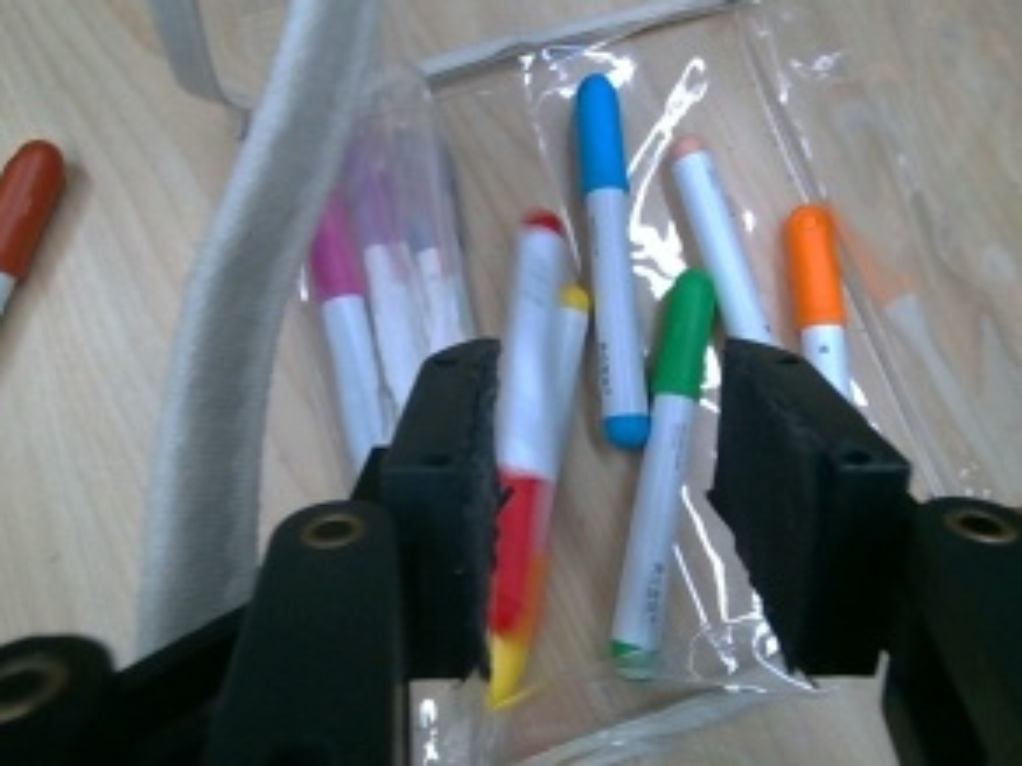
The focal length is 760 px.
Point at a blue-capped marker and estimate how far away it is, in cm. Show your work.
Pixel: (600, 127)
Endpoints: (594, 75), (629, 444)
Apparent size = sqrt((629 - 594)^2 + (444 - 75)^2) = 371 px
Actual size ≈ 13.3 cm
Distance = focal length * actual size / apparent size = 760 * 13.3 / 371 = 27.2 cm
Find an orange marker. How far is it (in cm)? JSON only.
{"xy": [817, 285], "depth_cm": 26.8}
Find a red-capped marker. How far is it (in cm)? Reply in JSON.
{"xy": [29, 190], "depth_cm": 24.6}
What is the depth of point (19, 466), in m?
0.24
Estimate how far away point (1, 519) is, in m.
0.24
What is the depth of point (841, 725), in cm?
24.9
